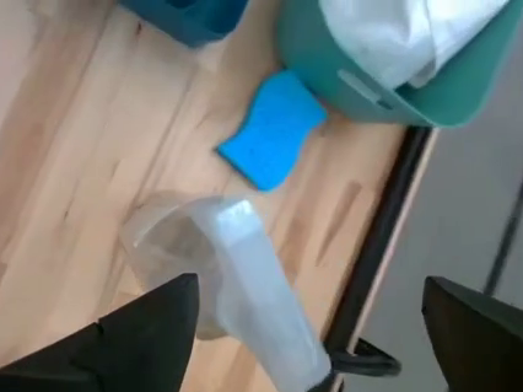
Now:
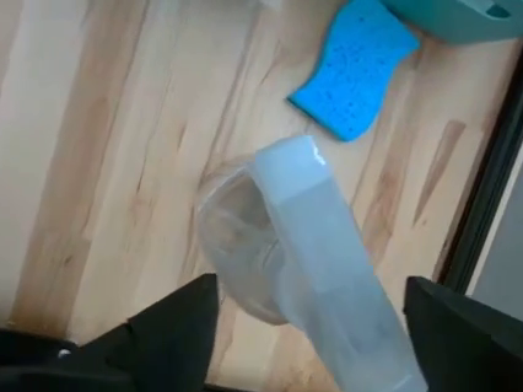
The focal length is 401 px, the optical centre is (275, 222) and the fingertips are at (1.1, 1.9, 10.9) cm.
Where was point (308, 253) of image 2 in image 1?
[249, 281]
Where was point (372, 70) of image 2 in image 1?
[289, 134]
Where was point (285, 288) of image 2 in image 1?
[224, 306]
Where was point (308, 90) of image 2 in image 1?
[234, 143]
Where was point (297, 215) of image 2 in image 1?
[242, 255]
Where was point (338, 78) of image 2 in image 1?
[260, 136]
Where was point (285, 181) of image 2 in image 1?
[232, 230]
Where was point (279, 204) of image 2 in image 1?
[229, 246]
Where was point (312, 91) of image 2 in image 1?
[237, 145]
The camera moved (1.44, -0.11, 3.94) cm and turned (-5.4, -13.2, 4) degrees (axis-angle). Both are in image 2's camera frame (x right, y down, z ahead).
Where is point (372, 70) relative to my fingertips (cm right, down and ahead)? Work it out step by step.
In image 1: (289, 134)
Lens distortion: small, but the point shifts too little to triangulate reliably
Depth: about 32.7 cm
Right of the camera = (x - centre x) * depth / focal length = (372 - 275) * 32.7 / 401 = 7.9 cm
Down from the camera = (y - centre y) * depth / focal length = (70 - 222) * 32.7 / 401 = -12.4 cm
Offset = (right, down, depth) - fingertips = (7.9, -12.4, 32.7) - (1.1, 1.9, 10.9) = (6.8, -14.3, 21.8) cm
If I closed now, would that point be between the fingertips? no
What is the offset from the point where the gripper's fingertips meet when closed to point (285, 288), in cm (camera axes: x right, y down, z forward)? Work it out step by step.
In image 1: (224, 306)
Lens distortion: small
Corrected for the turn = (224, 306) rotated by (5.4, 13.2, -4) degrees = (321, 267)
Parallax in x = 321 - 285 = 36 px
Pixels from centre = 321 - 275 = 46 px
Depth = (focal length * move right - pixels from centre * move ahead) / parallax = (401 * 1.44 - 46 * 3.94) / 36 = (577.44 - 181.24) / 36 = 396.2 / 36 = 11.0 cm
Right of the camera = (x - centre x) * depth / focal length = (285 - 275) * 11.0 / 401 = 0.3 cm
Down from the camera = (y - centre y) * depth / focal length = (288 - 222) * 11.0 / 401 = 1.8 cm
Offset = (right, down, depth) - fingertips = (0.3, 1.8, 11.0) - (1.1, 1.9, 10.9) = (-0.8, -0.1, 0.1) cm
If I closed now, would that point be between the fingertips? yes
